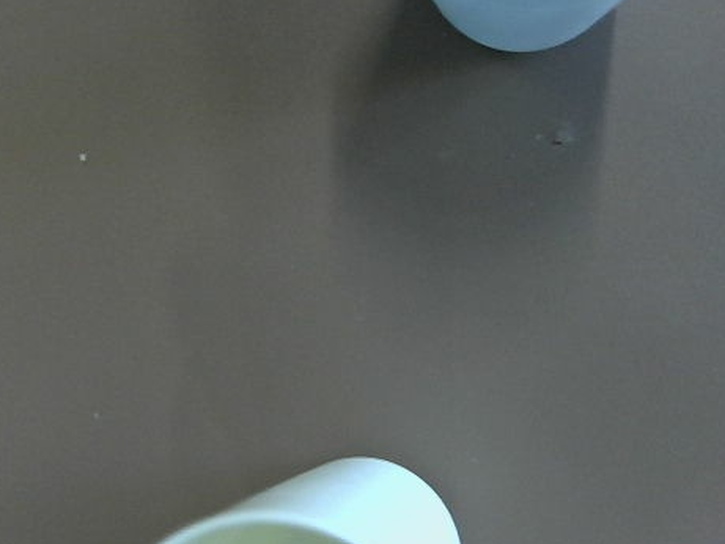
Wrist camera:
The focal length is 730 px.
Question: depth of the point at (636, 393)
Answer: Roughly 20.8 cm

Question: depth of the point at (502, 480)
Answer: Roughly 21.5 cm

Question: depth of the point at (544, 538)
Answer: Roughly 21.4 cm

Question: depth of the point at (44, 508)
Answer: Roughly 23.9 cm

